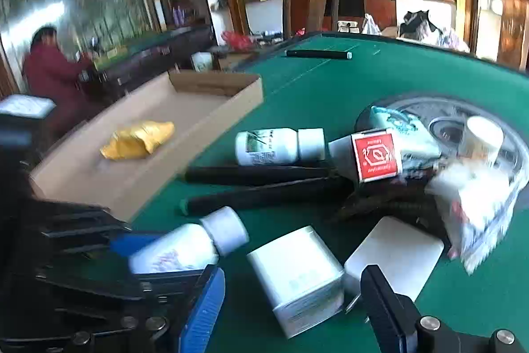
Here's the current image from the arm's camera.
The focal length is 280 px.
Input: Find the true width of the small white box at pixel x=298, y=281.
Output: About 3.6 centimetres across.
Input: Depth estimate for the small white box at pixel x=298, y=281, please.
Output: It's roughly 11.6 centimetres from the lens.
